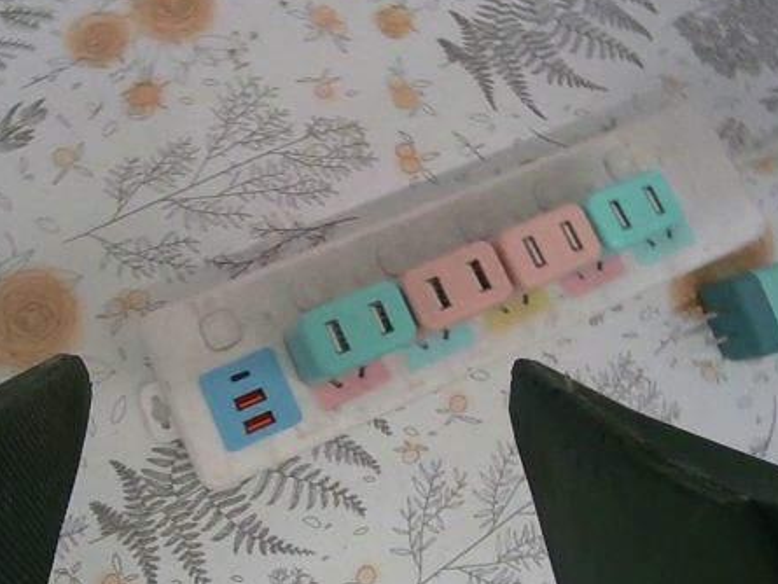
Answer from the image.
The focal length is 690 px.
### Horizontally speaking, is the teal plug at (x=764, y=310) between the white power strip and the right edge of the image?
yes

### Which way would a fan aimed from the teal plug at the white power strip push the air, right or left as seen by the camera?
left

